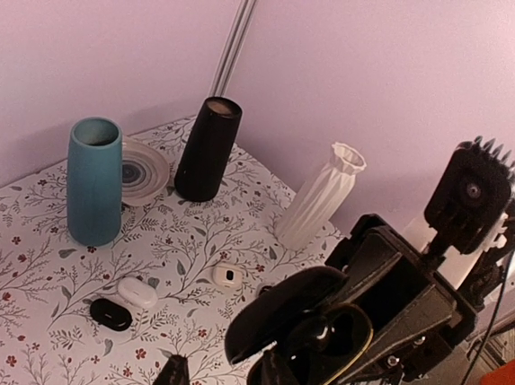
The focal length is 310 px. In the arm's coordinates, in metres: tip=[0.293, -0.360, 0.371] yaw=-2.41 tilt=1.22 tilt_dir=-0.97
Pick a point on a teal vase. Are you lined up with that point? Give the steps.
Teal vase: at (94, 153)
Going straight down, the gripper lands at: (225, 366)
Offset right in the image ≈ -0.122 m
Offset up in the image ≈ 0.273 m
Image right, in the arm's axes = (cos(yaw), sin(yaw)) = (cos(-2.41), sin(-2.41)) = (-0.744, -0.668)
Image up, in the arm's axes = (-sin(yaw), cos(yaw)) = (0.668, -0.744)
Move = offset right × image right + offset up × image up = -0.122 × (-0.744, -0.668) + 0.273 × (0.668, -0.744) = (0.273, -0.122) m
Target = tip + move = (0.293, -0.360) + (0.273, -0.122) = (0.566, -0.482) m
Length of the move = √(0.273² + (-0.122)²) = 0.299 m
Lined up (within 0.02 m)? 0.299 ≥ 0.02, so no
